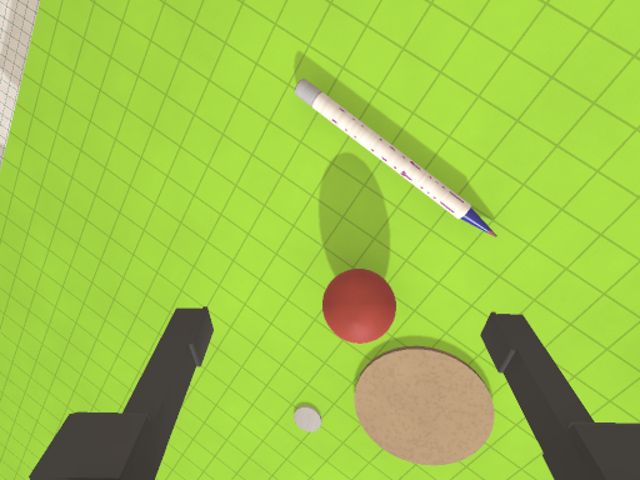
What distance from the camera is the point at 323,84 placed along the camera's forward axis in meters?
0.184

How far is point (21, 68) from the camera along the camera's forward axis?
1.307 m

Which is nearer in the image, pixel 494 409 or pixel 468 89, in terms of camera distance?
pixel 468 89

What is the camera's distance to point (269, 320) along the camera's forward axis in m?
0.229

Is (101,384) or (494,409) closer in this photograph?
(494,409)

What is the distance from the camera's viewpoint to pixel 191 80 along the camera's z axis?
0.203 meters

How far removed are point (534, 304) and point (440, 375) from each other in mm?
71

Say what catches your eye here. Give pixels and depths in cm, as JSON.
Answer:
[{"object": "pen", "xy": [389, 155], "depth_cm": 17.5}, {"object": "coaster", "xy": [424, 405], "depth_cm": 21.0}, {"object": "coin", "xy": [308, 419], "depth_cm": 23.8}, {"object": "ball", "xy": [359, 305], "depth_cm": 16.5}]

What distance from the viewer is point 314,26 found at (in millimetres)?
179

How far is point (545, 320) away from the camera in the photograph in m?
0.184

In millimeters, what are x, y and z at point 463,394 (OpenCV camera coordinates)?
(92, 99, 202)

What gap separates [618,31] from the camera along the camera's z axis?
0.485ft

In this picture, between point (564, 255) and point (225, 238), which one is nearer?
point (564, 255)

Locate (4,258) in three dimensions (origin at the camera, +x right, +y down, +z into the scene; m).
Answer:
(-0.282, 0.016, 0.281)

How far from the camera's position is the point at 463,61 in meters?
0.165

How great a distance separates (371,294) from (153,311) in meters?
0.186

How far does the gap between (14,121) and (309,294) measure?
26.6 centimetres

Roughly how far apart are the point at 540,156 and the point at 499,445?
0.606 feet
